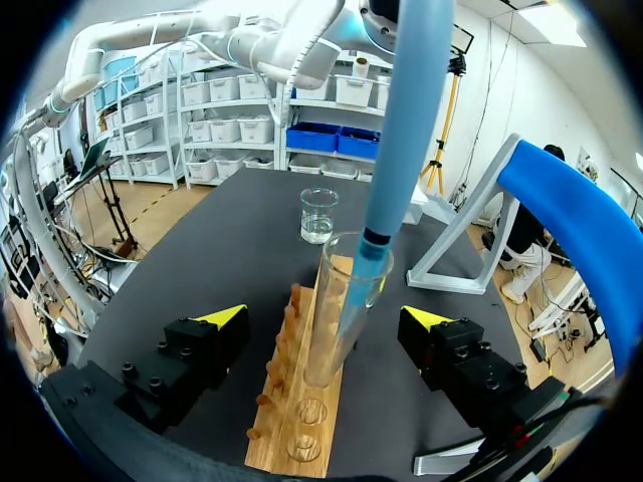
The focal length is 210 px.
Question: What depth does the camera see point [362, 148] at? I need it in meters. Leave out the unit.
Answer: 1.560

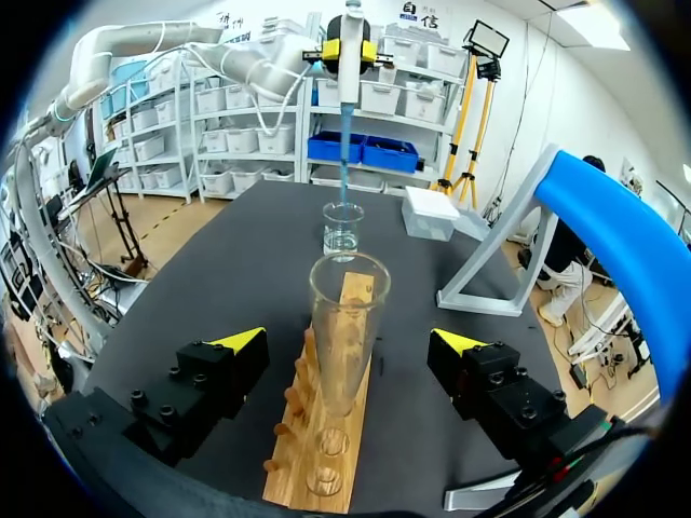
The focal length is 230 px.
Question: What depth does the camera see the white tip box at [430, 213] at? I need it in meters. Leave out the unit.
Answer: 0.431

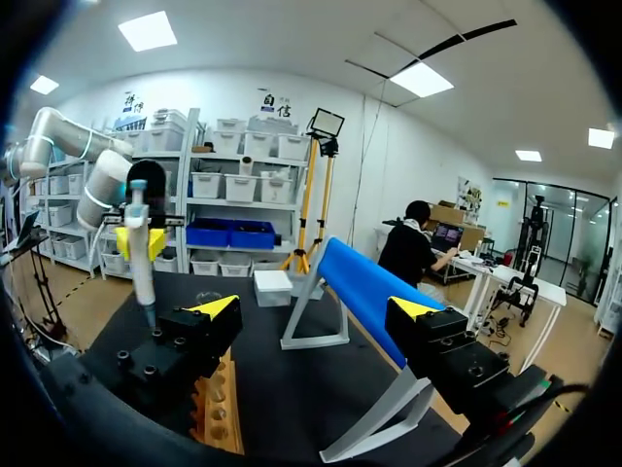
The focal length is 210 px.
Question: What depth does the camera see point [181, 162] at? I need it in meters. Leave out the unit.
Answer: 1.491

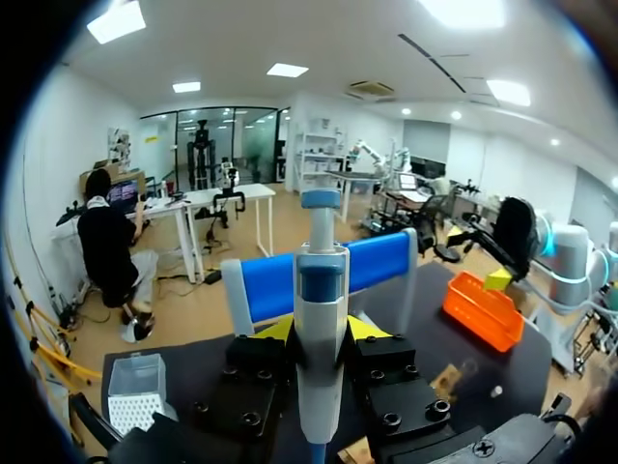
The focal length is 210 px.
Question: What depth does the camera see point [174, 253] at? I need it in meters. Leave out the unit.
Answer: 1.899

